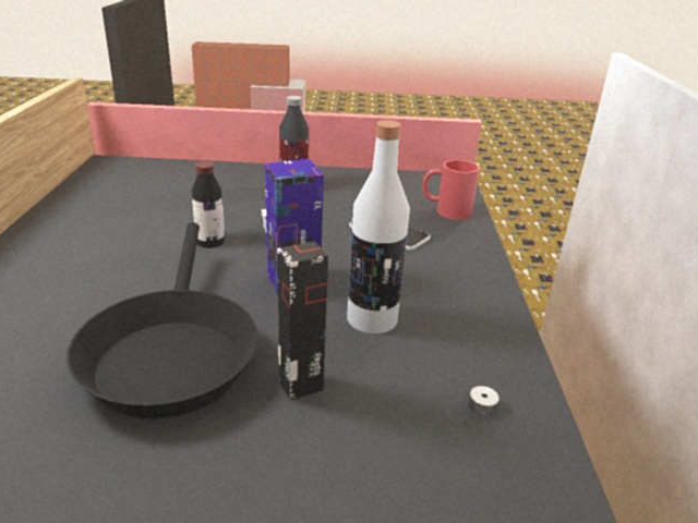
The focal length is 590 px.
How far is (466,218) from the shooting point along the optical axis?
122.3 cm

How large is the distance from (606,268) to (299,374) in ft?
2.732

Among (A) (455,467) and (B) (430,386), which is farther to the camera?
(B) (430,386)

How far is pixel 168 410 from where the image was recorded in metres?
0.678

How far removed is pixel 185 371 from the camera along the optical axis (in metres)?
0.768

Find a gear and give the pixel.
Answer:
(483,401)

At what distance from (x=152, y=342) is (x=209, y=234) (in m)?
0.287

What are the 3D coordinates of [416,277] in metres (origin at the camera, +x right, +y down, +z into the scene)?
(0.113, 0.027, 1.012)

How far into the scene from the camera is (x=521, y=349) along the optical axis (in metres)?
0.855

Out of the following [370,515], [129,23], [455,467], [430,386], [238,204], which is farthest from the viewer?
[129,23]

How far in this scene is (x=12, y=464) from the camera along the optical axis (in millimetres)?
626

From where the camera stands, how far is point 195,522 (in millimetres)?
581

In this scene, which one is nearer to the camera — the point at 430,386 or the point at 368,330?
the point at 430,386

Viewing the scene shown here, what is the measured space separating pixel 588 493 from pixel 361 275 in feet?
1.235

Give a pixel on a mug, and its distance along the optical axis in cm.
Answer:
[455, 189], 118.7 cm

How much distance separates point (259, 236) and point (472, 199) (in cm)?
43.9

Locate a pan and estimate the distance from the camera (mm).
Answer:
(164,348), 806 mm

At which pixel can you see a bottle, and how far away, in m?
(378,240), 0.792 m

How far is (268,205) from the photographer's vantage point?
90.9cm

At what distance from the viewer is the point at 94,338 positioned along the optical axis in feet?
2.563

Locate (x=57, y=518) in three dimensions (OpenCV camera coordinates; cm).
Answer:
(-29.0, 25.6, 57.5)
